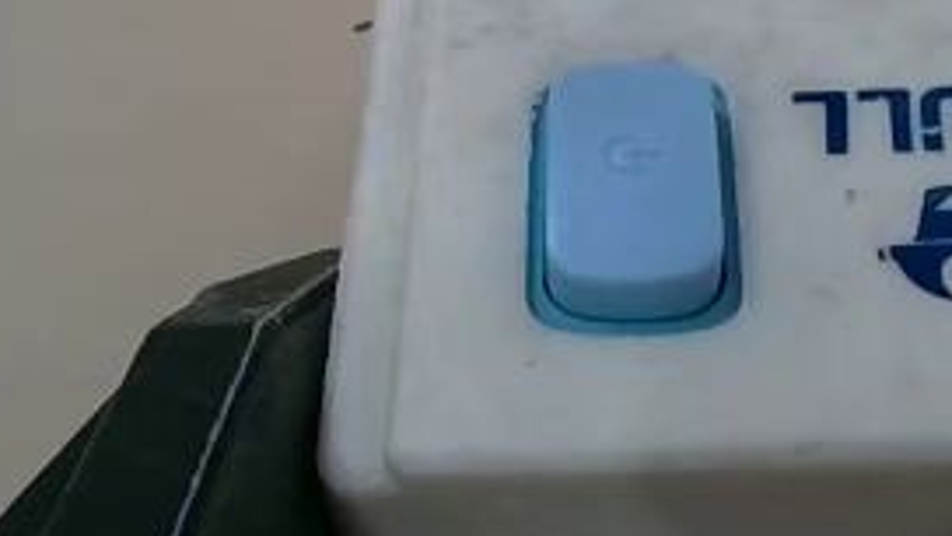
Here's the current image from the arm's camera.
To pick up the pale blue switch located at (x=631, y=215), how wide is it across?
1.0 cm
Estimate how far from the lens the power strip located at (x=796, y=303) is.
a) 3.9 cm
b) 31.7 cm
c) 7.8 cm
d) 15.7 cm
c
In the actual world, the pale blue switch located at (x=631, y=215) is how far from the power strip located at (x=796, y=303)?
1.1 cm
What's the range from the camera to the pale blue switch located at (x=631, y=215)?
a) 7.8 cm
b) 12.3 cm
a
